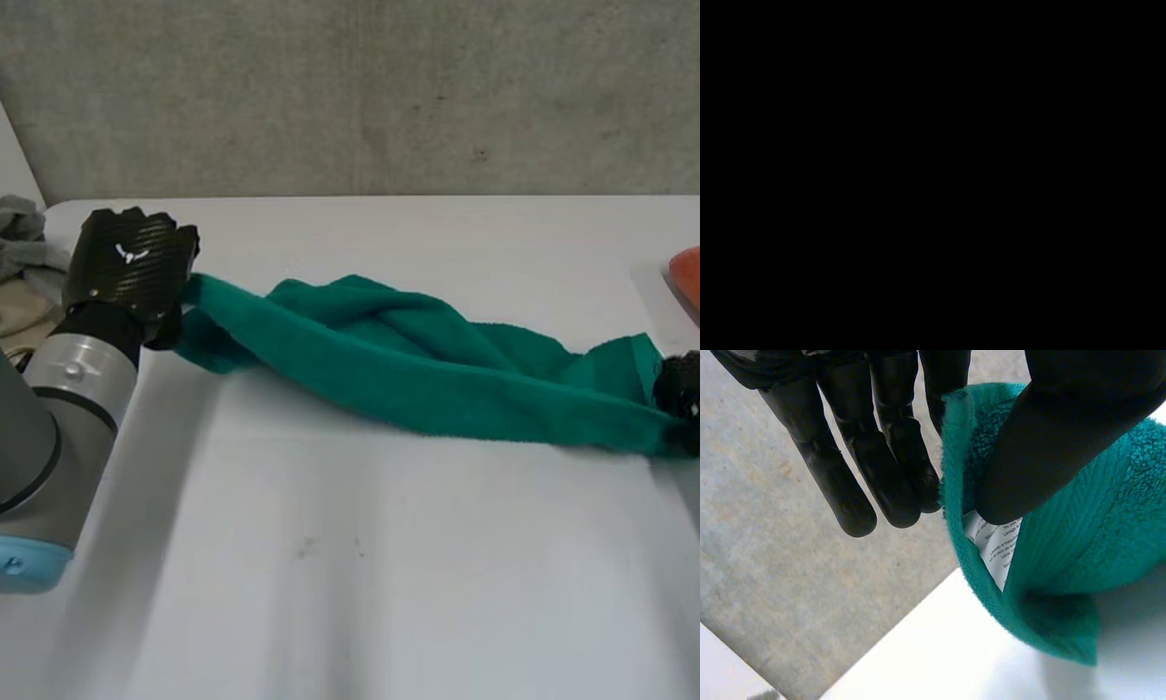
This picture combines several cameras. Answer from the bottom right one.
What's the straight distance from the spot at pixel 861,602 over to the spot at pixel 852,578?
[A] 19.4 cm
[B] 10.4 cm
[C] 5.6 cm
C
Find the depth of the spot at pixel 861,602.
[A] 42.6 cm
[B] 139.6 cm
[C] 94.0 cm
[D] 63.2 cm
D
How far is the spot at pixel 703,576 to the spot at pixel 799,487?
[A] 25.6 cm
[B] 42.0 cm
A
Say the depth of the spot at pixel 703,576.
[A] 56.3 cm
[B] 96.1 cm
A
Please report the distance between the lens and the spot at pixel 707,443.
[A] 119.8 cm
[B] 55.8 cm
B
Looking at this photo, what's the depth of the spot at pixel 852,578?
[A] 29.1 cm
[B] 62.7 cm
B
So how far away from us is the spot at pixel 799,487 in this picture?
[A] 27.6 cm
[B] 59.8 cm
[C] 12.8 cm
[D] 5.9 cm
B
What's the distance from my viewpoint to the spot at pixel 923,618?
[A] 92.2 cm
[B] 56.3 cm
B
